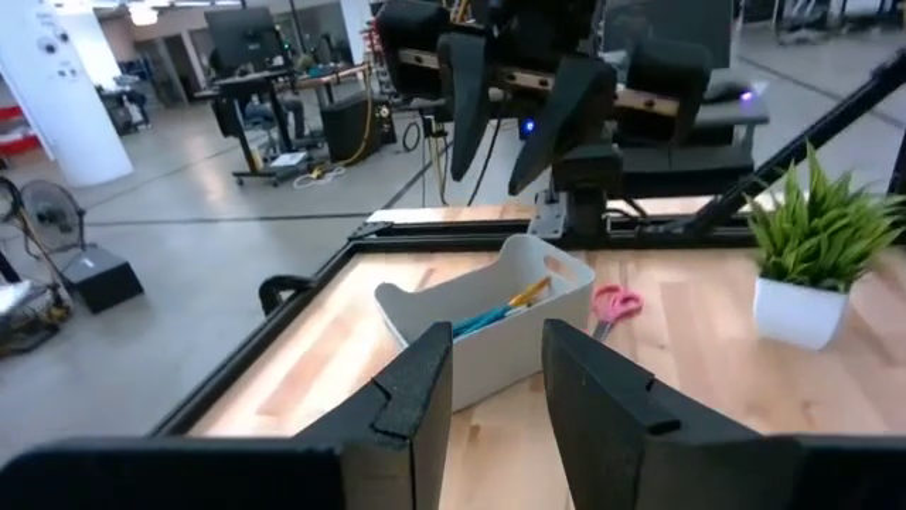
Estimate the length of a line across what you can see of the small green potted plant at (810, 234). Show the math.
Actual size ≈ 14.8 cm
Edge pixels: (754, 320), (850, 175)
Size in pixels = √((850 − 754)² + (320 − 175)²) = 174 px
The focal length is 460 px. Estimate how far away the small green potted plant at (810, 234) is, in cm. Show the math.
Distance from the camera = focal length × actual size ÷ size in pixels = 460 × 14.8 ÷ 174 = 39.1 cm
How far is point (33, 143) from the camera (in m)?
5.146
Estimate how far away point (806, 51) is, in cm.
507.6
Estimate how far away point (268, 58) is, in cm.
433.5
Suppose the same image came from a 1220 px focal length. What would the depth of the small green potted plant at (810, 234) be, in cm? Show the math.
Distance from the camera = focal length × actual size ÷ size in pixels = 1220 × 14.8 ÷ 174 = 103.8 cm
